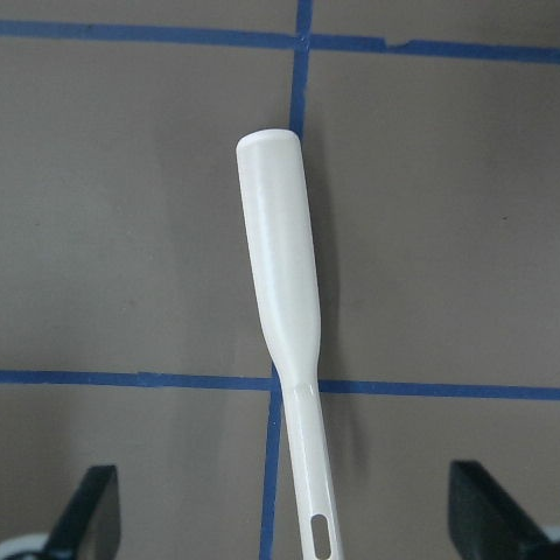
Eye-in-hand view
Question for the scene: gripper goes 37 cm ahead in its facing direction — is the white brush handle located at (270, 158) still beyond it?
No
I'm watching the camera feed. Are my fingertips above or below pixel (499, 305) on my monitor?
Below
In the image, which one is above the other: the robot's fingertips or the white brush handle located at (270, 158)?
The white brush handle located at (270, 158)
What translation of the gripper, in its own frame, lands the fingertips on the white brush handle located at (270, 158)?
Right by 0.5 cm, then up by 11.5 cm, then forward by 16.6 cm
